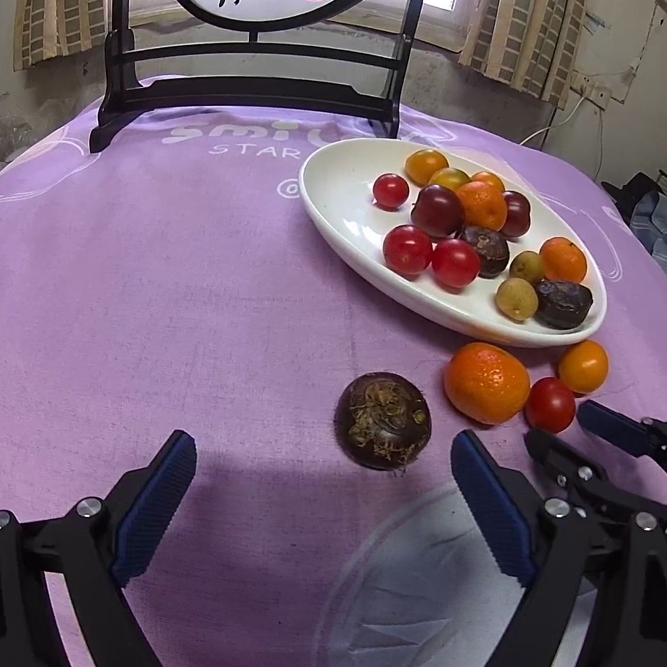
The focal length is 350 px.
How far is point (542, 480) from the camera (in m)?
0.149
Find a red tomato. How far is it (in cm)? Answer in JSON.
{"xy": [549, 405], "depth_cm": 15.6}
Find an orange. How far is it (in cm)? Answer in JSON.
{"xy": [486, 381], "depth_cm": 14.5}
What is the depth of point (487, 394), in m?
0.144
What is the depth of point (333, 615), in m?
0.106
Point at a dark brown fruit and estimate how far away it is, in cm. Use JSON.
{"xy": [380, 415], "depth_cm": 13.9}
